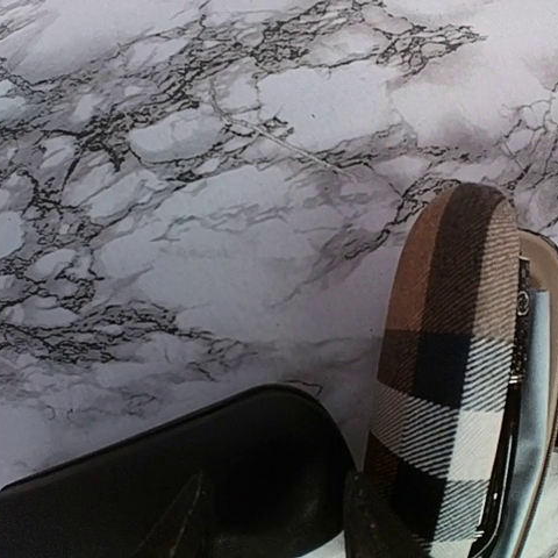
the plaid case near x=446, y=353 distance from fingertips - 55 millimetres
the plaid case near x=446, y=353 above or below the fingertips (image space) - above
